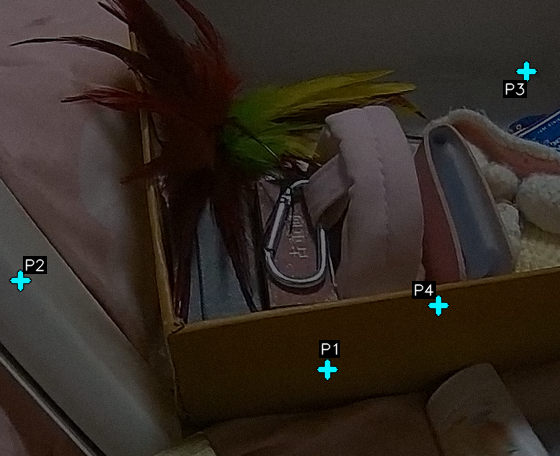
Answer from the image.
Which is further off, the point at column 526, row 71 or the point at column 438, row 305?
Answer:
the point at column 526, row 71
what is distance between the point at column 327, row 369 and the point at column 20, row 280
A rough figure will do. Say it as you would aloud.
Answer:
eleven centimetres
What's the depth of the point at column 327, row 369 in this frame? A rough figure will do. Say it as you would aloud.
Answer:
twenty-two centimetres
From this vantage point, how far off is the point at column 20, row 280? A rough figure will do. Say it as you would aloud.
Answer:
nineteen centimetres
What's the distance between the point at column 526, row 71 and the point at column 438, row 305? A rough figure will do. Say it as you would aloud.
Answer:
twenty-nine centimetres
